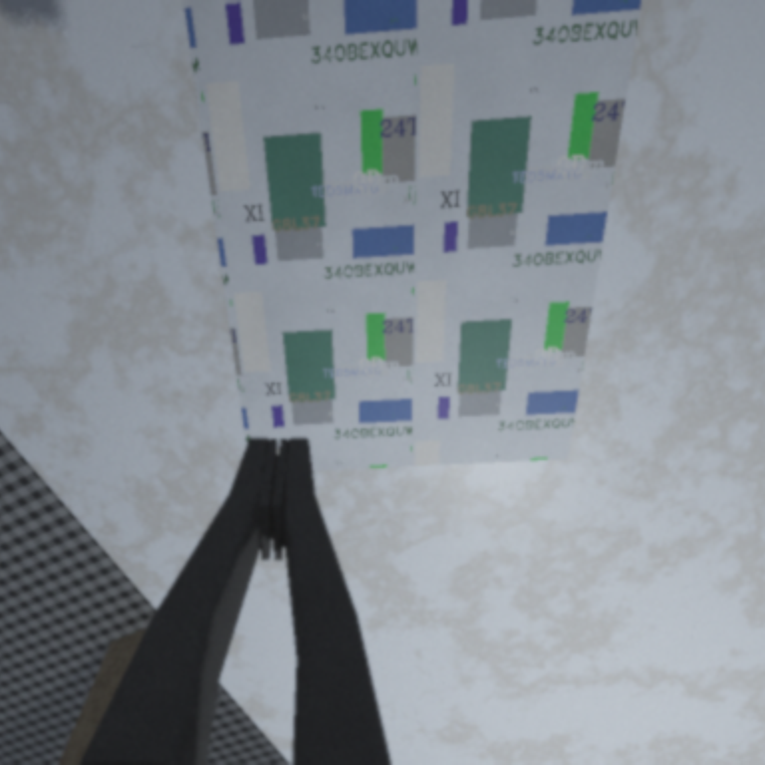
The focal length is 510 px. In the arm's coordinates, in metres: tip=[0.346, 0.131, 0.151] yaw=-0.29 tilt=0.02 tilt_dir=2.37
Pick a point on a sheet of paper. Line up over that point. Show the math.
Sheet of paper: pixel (411, 216)
Going straight down, the gripper lands at: (300, 315)
Error right in the image ≈ 0.059 m
Error up in the image ≈ 0.057 m
Image right, in the arm's axes = (cos(yaw), sin(yaw)) = (cos(-0.29), sin(-0.29)) = (0.958, -0.286)
Image up, in the arm's axes = (-sin(yaw), cos(yaw)) = (0.286, 0.958)
Move = error right * image right + error up * image up = 0.059 * (0.958, -0.286) + 0.057 * (0.286, 0.958) = (0.073, 0.038) m
Target = tip + move = (0.346, 0.131) + (0.073, 0.038) = (0.419, 0.169) m
Length of the move = sqrt(0.073^2 + 0.038^2) = 0.082 m
Lined up before moving (within 0.02 m)? 0.082 >= 0.02, so no
